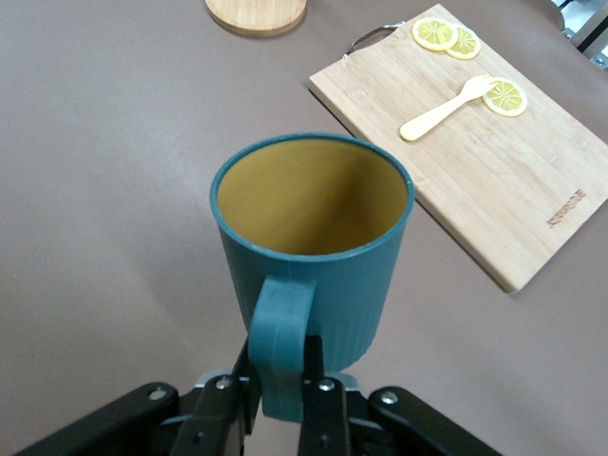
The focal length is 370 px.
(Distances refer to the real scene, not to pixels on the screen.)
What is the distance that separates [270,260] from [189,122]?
34.8 centimetres

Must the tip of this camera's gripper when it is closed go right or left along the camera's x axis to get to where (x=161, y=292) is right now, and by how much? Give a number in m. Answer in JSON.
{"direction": "left", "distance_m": 0.126}

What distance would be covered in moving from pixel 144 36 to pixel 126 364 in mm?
387

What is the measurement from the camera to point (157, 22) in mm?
466

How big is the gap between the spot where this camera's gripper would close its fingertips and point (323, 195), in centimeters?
8.2

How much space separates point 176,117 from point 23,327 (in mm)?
254

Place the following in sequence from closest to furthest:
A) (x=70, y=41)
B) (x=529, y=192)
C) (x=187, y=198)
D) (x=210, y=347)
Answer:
(x=210, y=347), (x=187, y=198), (x=529, y=192), (x=70, y=41)

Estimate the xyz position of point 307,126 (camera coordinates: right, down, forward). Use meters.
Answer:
(0.000, -0.122, 0.428)

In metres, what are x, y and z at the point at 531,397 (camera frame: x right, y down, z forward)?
(0.208, 0.154, 0.339)

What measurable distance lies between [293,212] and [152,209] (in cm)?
24.4

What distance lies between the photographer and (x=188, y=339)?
329 mm

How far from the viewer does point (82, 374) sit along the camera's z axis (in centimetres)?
30.9

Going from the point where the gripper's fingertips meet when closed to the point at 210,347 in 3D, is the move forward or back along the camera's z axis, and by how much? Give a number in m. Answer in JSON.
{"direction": "forward", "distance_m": 0.164}

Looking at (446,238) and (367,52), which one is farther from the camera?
(367,52)

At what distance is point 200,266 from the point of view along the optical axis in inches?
13.95

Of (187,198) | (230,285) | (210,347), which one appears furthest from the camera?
(187,198)

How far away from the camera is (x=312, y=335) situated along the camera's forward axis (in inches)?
5.65

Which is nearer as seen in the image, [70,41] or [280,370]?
[280,370]

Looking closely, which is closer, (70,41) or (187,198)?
(187,198)

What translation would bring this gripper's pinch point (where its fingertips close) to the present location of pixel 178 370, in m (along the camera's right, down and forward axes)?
(-0.102, 0.058, 0.154)

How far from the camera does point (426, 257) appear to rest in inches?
15.02

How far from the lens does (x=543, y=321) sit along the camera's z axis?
367mm

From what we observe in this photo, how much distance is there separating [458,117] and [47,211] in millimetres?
457

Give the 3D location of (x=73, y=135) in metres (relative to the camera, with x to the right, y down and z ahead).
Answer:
(-0.252, -0.104, 0.394)

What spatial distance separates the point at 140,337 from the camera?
0.325m

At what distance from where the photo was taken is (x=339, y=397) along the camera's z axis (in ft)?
0.361

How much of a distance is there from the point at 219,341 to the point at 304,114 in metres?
0.269
